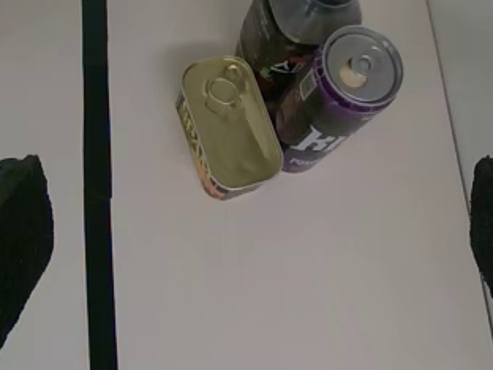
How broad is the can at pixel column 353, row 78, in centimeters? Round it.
5 centimetres.
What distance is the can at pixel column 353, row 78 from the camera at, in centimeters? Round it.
38 centimetres.
